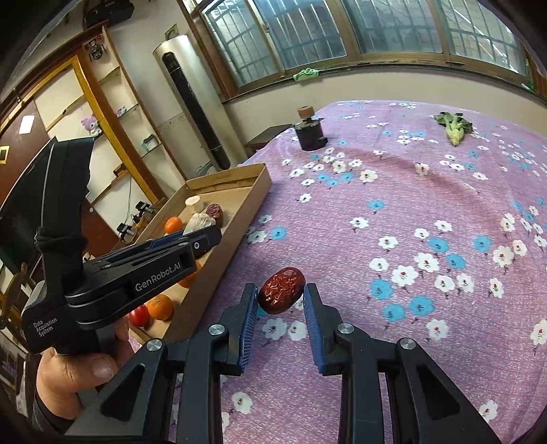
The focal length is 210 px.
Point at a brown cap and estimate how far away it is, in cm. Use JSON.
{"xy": [306, 111], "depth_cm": 37.2}
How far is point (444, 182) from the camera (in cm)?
20.6
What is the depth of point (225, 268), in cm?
24.3
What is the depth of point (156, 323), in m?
0.214
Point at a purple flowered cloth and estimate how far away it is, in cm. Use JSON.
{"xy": [418, 235], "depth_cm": 18.9}
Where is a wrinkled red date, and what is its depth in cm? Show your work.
Location: (282, 290)
Edges: (262, 308), (301, 271)
Apparent span = sqrt((301 - 262)^2 + (308 - 271)^2) = 54 px
True span: about 3.2 cm
Depth = focal length * true span / apparent span = 210 * 3.2 / 54 = 12.4 cm
